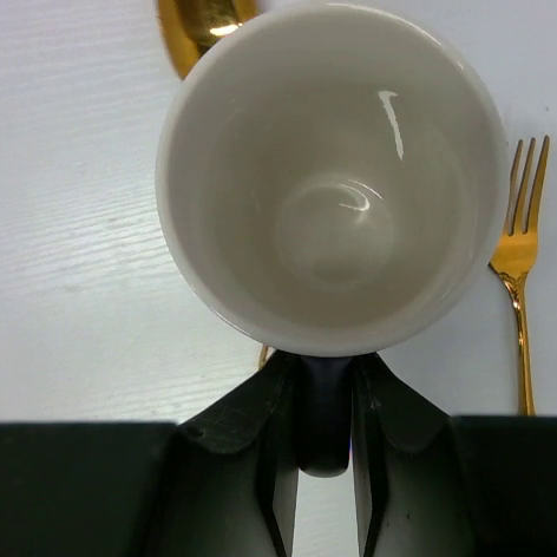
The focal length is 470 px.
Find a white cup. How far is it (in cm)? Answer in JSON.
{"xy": [333, 162], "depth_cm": 14.3}
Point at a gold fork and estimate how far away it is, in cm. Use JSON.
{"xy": [513, 259], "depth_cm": 21.8}
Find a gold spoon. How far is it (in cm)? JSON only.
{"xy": [194, 24], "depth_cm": 18.0}
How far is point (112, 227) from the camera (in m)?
0.212
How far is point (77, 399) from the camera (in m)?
0.221
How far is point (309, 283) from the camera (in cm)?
15.0
